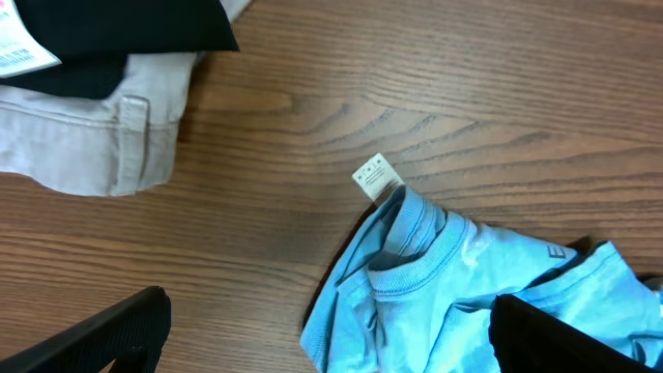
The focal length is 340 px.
Carrying the small tag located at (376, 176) to the black garment located at (90, 31) means a horizontal move to the left in the frame.
Considering only the image's vertical axis, the way the small tag lies from the black garment located at (90, 31) is down.
the depth move for the small tag to reach the black garment located at (90, 31), relative to the camera, is closer
